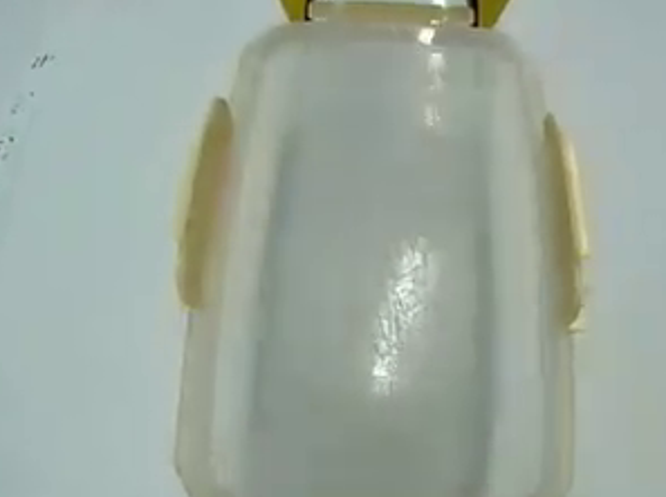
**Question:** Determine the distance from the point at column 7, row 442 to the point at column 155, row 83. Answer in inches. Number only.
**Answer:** 9.6

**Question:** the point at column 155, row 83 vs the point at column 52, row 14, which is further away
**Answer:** point at column 52, row 14

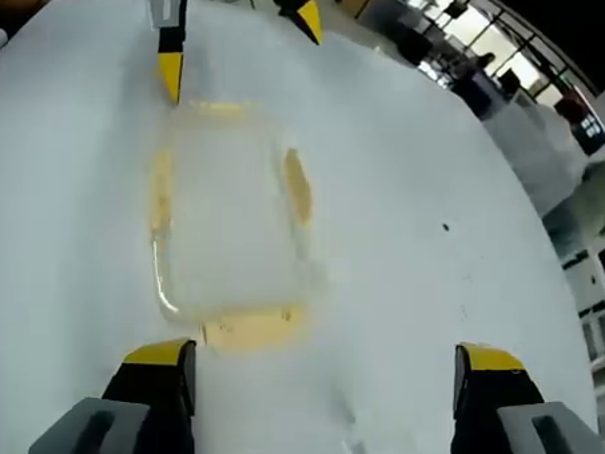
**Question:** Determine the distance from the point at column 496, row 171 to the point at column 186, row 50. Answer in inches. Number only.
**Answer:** 27.3

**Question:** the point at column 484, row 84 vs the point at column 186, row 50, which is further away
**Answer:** point at column 484, row 84

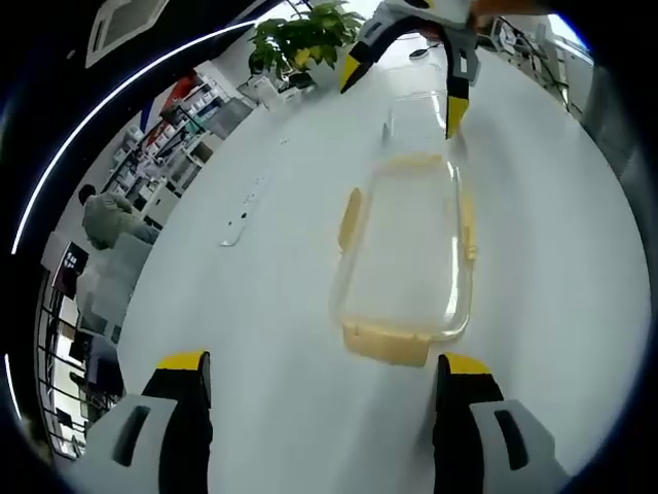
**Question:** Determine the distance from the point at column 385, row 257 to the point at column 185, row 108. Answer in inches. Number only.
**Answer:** 184.0

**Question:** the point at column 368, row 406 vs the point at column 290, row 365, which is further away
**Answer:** point at column 290, row 365

